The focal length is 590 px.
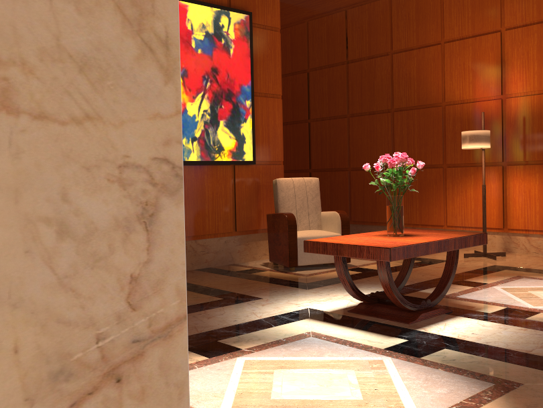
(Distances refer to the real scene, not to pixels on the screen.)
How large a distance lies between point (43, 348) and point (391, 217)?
3.85m

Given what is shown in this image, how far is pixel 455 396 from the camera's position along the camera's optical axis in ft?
8.61

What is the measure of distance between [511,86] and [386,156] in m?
3.66

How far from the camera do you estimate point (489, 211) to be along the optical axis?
7.38m

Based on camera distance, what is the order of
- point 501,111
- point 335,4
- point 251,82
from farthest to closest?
point 335,4 → point 501,111 → point 251,82

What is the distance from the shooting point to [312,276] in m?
5.84

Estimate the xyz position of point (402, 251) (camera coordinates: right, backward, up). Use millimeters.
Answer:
(800, -3665, -288)

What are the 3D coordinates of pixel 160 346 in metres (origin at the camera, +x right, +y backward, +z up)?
(-0.11, -0.61, -0.15)

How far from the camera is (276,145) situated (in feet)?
23.4

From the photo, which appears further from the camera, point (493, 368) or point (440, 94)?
point (440, 94)

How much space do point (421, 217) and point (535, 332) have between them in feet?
14.8

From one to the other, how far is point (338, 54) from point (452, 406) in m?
7.22

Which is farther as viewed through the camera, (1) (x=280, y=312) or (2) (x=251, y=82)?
(2) (x=251, y=82)

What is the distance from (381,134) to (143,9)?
8.15 m

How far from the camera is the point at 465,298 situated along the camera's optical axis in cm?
468

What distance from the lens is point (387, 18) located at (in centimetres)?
835

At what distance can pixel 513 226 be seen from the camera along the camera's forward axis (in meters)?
7.17

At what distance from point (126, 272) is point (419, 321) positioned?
3631 millimetres

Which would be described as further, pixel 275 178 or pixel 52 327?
pixel 275 178

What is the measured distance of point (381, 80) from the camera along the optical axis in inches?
333

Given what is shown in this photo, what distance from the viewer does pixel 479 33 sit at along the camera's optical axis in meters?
7.38

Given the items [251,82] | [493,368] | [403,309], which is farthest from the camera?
[251,82]

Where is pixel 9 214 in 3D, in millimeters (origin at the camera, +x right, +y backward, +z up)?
(-224, -502, -9)
